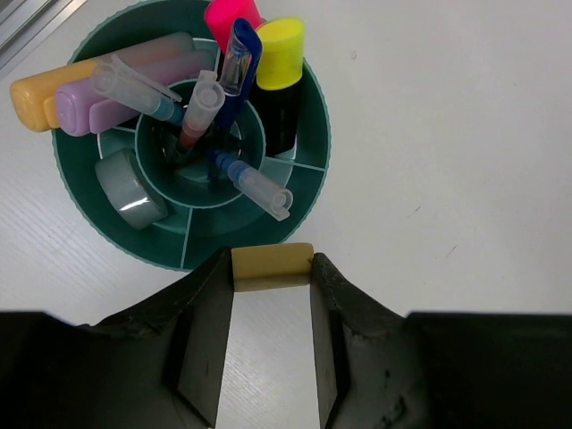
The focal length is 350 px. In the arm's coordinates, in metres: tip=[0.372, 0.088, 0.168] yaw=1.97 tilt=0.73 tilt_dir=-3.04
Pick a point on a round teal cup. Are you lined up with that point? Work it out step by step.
Round teal cup: pixel (207, 219)
Spot straight below the gripper: (271, 256)
Offset right in the picture ≈ -0.021 m
Offset up in the picture ≈ -0.007 m (measured parallel to the ground, though from here the point appears above the landing spot)
Picture right, in the arm's axes = (cos(yaw), sin(yaw)) = (cos(1.97), sin(1.97)) = (-0.389, 0.921)
Picture up, in the arm's axes = (-sin(yaw), cos(yaw)) = (-0.921, -0.389)
Move = offset right × picture right + offset up × picture up = -0.021 × (-0.389, 0.921) + (-0.007) × (-0.921, -0.389) = (0.015, -0.017) m
Goal = tip + move = (0.372, 0.088) + (0.015, -0.017) = (0.387, 0.071) m
Length of the move = √(0.015² + (-0.017)²) = 0.023 m
Lined up (within 0.02 m)? 0.023 ≥ 0.02, so no
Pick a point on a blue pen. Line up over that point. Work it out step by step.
Blue pen: pixel (245, 45)
Spot straight below the gripper: (271, 256)
Offset right in the picture ≈ -0.011 m
Offset up in the picture ≈ 0.082 m
Picture right, in the arm's axes = (cos(yaw), sin(yaw)) = (cos(1.97), sin(1.97)) = (-0.389, 0.921)
Picture up, in the arm's axes = (-sin(yaw), cos(yaw)) = (-0.921, -0.389)
Move = offset right × picture right + offset up × picture up = -0.011 × (-0.389, 0.921) + 0.082 × (-0.921, -0.389) = (-0.071, -0.042) m
Goal = tip + move = (0.372, 0.088) + (-0.071, -0.042) = (0.301, 0.046) m
Length of the move = √((-0.071)² + (-0.042)²) = 0.082 m
Lined up to begin with (within 0.02 m)? 0.082 ≥ 0.02, so no
